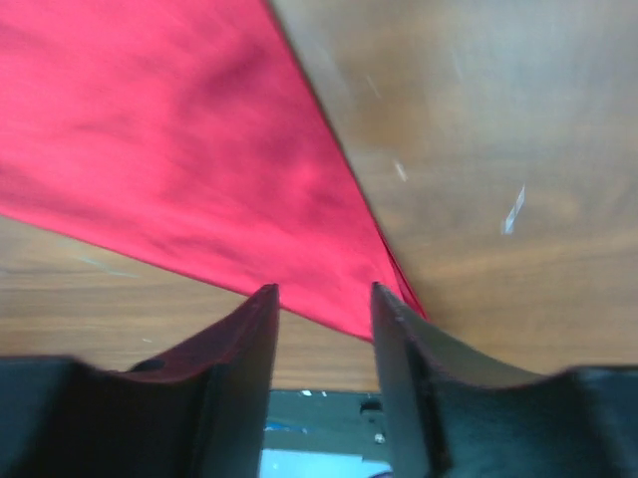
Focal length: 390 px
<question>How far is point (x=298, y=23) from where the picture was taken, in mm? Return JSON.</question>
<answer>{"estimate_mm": 155}</answer>
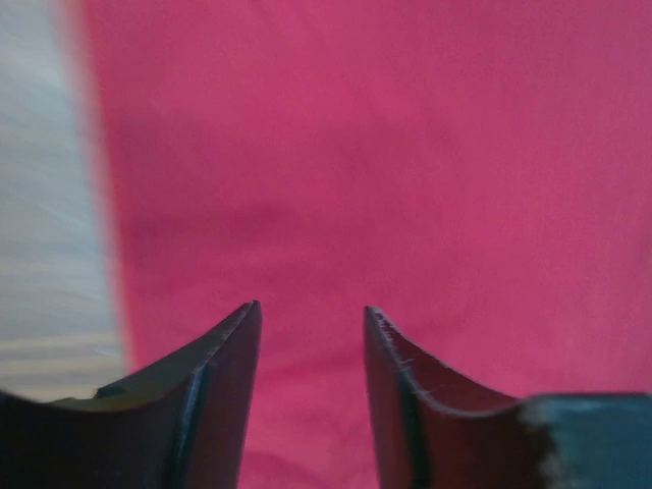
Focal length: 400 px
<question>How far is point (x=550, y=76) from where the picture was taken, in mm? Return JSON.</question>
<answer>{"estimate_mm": 241}</answer>
